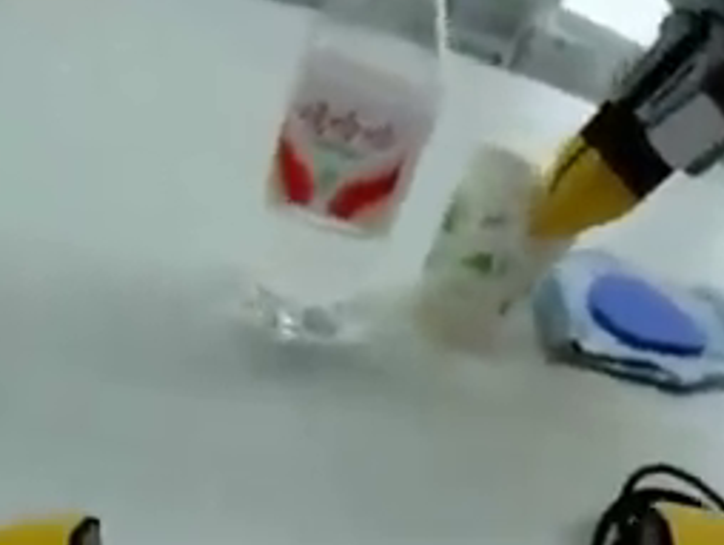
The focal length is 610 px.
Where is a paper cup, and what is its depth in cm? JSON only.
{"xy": [483, 266], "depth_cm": 27.7}
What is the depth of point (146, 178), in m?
0.34
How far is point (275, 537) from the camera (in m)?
0.17
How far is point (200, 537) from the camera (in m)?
0.17
